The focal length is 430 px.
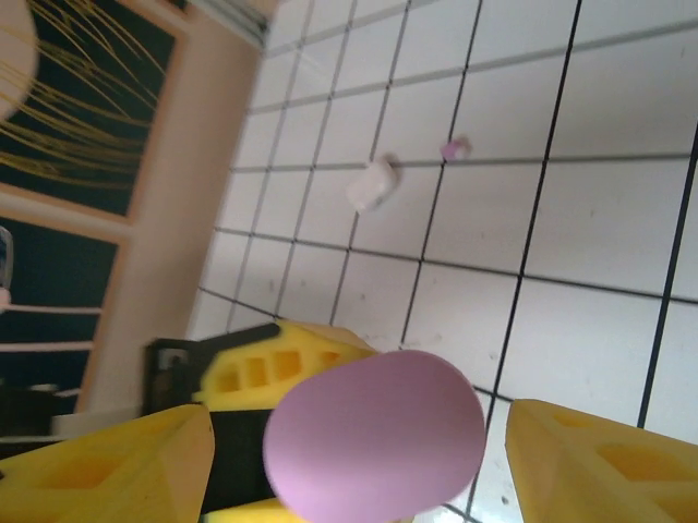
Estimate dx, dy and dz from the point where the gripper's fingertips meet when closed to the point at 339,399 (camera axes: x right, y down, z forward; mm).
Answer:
(-4, 0, 18)

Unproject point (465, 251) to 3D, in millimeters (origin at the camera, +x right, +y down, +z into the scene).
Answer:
(107, -14, 394)

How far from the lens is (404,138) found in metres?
0.471

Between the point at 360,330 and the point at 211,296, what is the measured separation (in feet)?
1.029

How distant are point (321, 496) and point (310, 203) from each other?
1.548ft

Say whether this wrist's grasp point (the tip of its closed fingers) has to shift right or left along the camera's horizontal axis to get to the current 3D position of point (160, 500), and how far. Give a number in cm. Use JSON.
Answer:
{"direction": "left", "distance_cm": 3.3}

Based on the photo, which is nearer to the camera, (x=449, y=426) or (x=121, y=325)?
(x=449, y=426)

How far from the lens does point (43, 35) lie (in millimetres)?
580

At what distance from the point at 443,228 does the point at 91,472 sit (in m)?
0.376

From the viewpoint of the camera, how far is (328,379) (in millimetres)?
115

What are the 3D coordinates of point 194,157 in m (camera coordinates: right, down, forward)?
(-0.266, -0.188, 0.743)

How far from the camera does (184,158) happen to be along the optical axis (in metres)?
0.731

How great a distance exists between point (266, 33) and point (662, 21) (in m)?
0.593

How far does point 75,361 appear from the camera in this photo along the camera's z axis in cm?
64.9

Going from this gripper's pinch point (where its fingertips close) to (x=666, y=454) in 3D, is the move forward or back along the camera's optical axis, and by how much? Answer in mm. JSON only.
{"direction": "back", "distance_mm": 27}

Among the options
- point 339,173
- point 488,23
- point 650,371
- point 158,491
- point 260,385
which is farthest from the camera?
point 339,173

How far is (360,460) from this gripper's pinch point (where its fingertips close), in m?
0.017

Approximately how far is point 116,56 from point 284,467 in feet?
2.391

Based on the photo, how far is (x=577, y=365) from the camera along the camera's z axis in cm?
31.4

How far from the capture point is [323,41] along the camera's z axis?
0.612 metres

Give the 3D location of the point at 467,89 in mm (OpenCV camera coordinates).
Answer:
(119, -176, 429)

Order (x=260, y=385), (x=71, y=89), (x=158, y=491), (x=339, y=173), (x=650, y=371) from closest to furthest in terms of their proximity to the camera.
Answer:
1. (x=158, y=491)
2. (x=260, y=385)
3. (x=650, y=371)
4. (x=339, y=173)
5. (x=71, y=89)

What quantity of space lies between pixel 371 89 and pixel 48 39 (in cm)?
45.3

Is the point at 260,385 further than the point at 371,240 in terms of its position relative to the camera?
No

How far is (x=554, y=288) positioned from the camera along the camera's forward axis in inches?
13.21

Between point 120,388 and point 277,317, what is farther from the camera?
point 120,388

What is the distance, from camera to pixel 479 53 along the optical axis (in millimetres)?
428
